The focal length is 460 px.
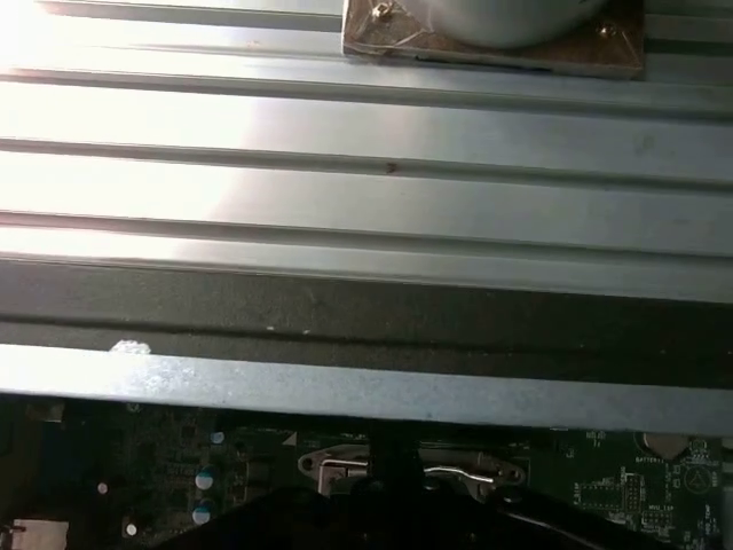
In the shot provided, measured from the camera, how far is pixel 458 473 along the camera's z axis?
20.2 centimetres

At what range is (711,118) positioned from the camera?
0.24 m

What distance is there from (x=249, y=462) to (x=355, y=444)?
48mm

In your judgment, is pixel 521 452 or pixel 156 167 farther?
pixel 156 167

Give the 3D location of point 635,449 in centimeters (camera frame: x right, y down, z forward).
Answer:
(12.5, 7.8, 20.7)

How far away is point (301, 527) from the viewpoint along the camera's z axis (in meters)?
0.10

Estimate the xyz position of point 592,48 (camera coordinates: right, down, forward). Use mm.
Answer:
(121, -123, 238)

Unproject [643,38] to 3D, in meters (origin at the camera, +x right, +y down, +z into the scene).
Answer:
(0.149, -0.129, 0.239)

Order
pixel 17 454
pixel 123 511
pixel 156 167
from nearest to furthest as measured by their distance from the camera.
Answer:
pixel 17 454
pixel 123 511
pixel 156 167

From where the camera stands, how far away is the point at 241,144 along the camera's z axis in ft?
0.78

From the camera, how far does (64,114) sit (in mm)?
240

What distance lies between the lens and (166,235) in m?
0.23

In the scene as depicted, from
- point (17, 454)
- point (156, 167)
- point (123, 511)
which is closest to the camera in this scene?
point (17, 454)

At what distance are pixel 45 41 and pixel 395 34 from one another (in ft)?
0.62

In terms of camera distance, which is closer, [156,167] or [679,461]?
[679,461]

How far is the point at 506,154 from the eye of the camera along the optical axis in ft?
0.79

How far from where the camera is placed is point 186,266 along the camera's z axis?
23.1 centimetres

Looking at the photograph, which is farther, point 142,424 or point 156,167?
point 156,167

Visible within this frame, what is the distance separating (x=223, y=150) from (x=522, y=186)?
0.519ft

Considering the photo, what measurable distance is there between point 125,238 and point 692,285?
0.29 metres

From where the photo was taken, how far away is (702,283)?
22.9 cm

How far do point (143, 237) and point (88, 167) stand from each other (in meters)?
0.05

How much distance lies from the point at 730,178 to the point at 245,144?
10.09 inches
